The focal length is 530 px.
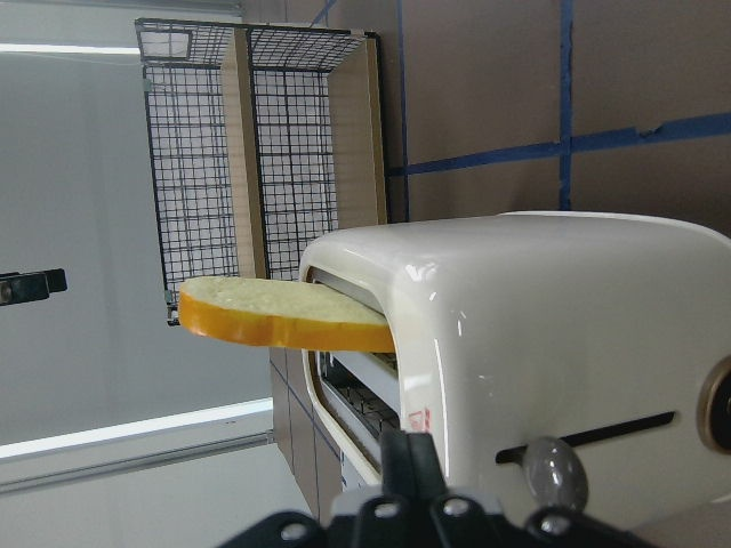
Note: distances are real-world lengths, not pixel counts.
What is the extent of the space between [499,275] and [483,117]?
0.27m

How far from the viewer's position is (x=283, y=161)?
0.72 m

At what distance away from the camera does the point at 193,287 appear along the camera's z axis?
0.840 ft

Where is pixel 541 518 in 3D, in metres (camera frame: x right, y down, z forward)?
(0.035, 0.051, 0.107)

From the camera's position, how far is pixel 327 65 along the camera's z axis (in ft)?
2.24

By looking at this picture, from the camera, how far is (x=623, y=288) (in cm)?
19.6

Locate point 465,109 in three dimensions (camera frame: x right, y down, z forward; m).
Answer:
(0.078, -0.136, 0.444)

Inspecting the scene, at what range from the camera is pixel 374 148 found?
1.963 feet

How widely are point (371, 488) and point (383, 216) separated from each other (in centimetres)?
48.4

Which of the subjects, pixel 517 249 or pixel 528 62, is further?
pixel 528 62

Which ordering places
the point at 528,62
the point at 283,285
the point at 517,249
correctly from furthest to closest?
the point at 528,62 → the point at 283,285 → the point at 517,249

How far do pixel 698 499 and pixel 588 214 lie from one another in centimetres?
16.0

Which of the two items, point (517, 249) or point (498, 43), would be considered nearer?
point (517, 249)

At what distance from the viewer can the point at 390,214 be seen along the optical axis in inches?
24.01

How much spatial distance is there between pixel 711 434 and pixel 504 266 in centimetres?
10.1

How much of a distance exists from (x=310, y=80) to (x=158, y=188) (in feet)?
0.83

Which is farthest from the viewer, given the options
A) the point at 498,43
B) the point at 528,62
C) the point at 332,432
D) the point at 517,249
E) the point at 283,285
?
the point at 498,43

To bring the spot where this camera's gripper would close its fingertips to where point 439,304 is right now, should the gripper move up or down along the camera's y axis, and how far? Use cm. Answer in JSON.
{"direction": "up", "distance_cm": 4.8}

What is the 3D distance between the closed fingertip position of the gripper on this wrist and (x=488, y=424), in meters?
0.03

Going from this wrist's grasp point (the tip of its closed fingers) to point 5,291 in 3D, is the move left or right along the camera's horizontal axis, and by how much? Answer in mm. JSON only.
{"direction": "left", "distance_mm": 329}

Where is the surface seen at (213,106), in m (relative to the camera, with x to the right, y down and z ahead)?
(-0.207, -0.213, 0.686)

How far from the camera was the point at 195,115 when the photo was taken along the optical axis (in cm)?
68.1

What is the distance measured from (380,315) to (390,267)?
3.4 cm

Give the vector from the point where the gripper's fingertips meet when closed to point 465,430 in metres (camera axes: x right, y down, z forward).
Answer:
(0.019, -0.008, 0.012)

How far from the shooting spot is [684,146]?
26.2cm

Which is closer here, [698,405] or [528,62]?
[698,405]

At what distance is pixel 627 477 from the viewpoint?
191 mm
